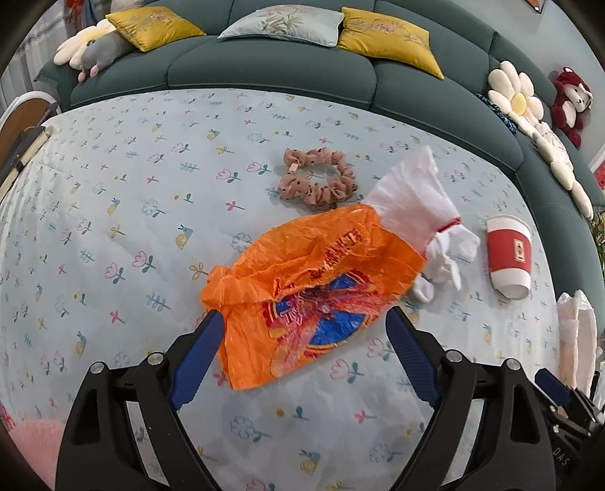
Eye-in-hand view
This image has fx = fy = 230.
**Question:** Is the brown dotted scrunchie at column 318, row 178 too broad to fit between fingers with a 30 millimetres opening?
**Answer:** Yes

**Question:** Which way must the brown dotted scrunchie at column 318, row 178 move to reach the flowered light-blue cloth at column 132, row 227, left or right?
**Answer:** left

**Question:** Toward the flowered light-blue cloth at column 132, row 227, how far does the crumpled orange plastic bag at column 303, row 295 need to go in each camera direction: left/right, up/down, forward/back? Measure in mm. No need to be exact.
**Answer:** 153 to the left, 50 up and 13 forward

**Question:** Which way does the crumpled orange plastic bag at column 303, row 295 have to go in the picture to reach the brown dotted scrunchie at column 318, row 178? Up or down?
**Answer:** up

